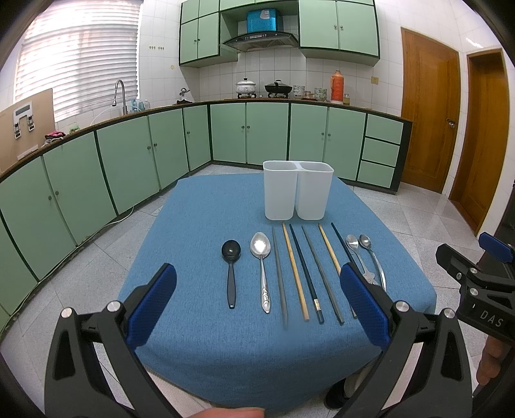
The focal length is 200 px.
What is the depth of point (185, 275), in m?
0.318
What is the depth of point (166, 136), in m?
1.554
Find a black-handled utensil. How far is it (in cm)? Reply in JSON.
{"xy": [301, 257], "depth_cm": 35.2}
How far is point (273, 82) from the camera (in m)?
2.077
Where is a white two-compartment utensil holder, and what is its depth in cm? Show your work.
Location: (304, 180)
Edge pixels: (264, 190), (329, 190)
Size in the image = 329 - 264 = 65 px
Actual size: about 14.1 cm
Distance = focal length * actual size / size in the image = 200 * 14.1 / 65 = 43.4 cm
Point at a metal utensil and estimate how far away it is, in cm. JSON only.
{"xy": [365, 243], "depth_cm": 37.3}
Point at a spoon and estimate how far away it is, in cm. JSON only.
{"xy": [231, 250], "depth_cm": 35.5}
